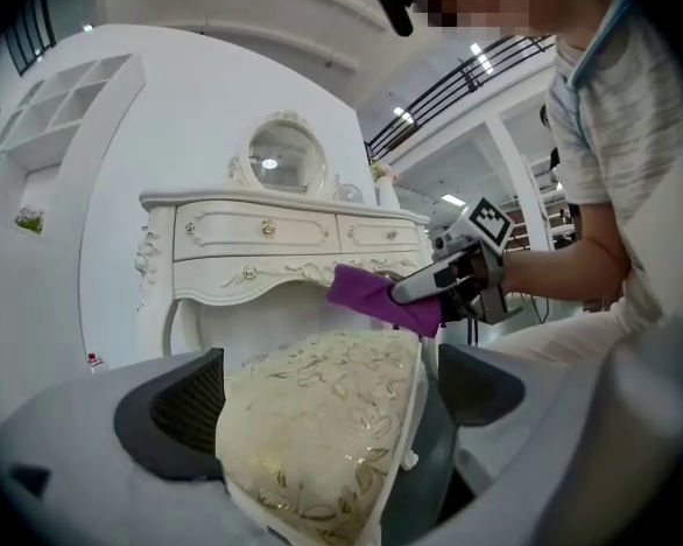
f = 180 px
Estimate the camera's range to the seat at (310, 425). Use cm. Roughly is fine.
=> about 11cm
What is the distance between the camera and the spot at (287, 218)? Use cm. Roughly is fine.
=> about 41cm
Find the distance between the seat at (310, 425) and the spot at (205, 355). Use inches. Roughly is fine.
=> about 4in
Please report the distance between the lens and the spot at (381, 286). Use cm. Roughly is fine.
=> about 20cm
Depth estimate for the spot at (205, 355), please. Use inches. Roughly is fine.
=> about 3in
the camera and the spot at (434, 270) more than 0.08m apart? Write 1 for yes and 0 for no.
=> 1
